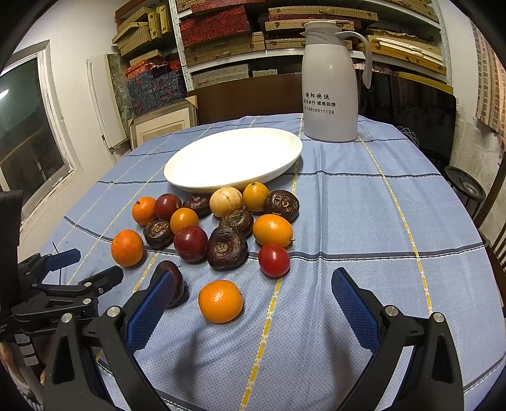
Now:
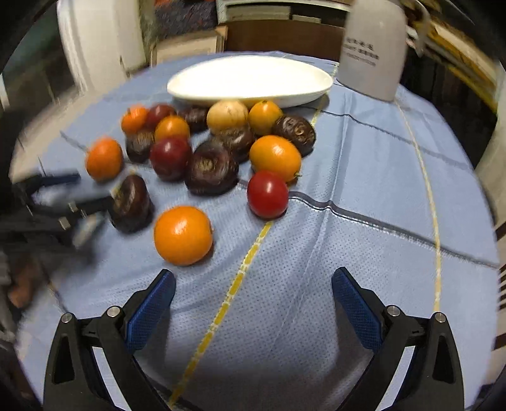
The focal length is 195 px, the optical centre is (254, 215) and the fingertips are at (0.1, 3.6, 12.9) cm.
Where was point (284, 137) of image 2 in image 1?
[275, 211]
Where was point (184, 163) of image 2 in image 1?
[204, 248]
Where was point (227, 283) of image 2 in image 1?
[260, 328]
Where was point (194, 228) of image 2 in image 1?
[229, 295]
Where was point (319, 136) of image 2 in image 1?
[301, 201]
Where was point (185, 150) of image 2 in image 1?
[202, 237]
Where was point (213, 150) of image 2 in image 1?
[225, 235]
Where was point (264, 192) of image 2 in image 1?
[271, 259]
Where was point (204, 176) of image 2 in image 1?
[223, 256]
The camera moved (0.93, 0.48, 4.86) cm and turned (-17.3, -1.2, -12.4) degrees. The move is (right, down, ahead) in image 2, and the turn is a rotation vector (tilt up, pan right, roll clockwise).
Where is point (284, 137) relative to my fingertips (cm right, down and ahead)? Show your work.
Match in image 1: (275, 211)
Lens distortion: too large to triangulate
Depth ≈ 15.9 cm
Right of the camera ≈ 2.6 cm
Down from the camera ≈ -6.9 cm
From the fingertips = (right, down, depth) − fingertips = (2.6, -6.9, 15.9) − (0.1, 3.6, 12.9) = (2.5, -10.5, 3.0) cm
If I closed now, would that point be between the fingertips? no
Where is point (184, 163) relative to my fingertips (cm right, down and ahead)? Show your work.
Match in image 1: (204, 248)
Lens distortion: too large to triangulate
Depth ≈ 14.4 cm
Right of the camera ≈ -5.5 cm
Down from the camera ≈ -4.1 cm
From the fingertips = (right, down, depth) − fingertips = (-5.5, -4.1, 14.4) − (0.1, 3.6, 12.9) = (-5.6, -7.7, 1.5) cm
If I closed now, would that point be between the fingertips? no
